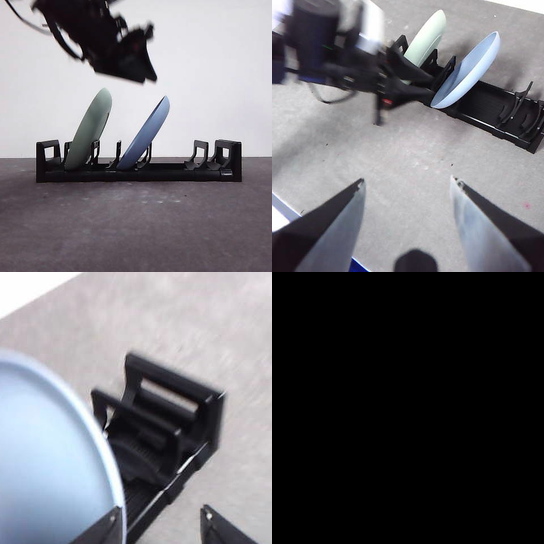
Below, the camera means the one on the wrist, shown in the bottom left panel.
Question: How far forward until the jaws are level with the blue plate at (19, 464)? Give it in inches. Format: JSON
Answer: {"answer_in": 5.5}

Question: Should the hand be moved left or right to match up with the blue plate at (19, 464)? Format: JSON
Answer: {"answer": "left"}

